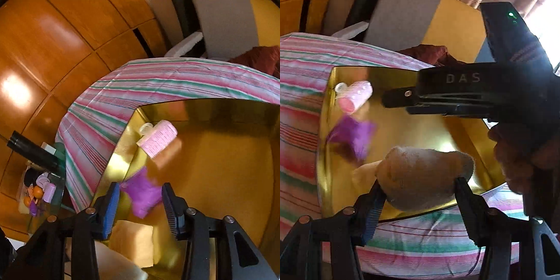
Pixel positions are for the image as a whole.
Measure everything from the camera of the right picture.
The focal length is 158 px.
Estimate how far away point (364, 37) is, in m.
0.830
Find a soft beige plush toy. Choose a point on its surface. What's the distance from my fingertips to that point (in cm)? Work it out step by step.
Where the fingertips would meet: at (419, 180), depth ≈ 13.1 cm
Soft beige plush toy: at (424, 175), depth ≈ 10.5 cm
Ahead = object depth − fingertip depth = 10.5 − 13.1 = -2.6 cm
Right of the fingertips ≈ 0.3 cm
Down from the fingertips ≈ -1.0 cm
Total distance = √(ahead² + right² + down²) = √((-2.6)² + 0.3² + (-1.0)²) = 2.8 cm
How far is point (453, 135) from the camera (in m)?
0.314
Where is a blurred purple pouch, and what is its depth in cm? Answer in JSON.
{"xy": [355, 138], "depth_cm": 20.8}
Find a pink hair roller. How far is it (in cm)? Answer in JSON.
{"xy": [355, 97], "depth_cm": 23.7}
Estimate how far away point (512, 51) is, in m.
0.082
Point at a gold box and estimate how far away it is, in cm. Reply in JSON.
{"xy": [414, 134], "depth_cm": 27.8}
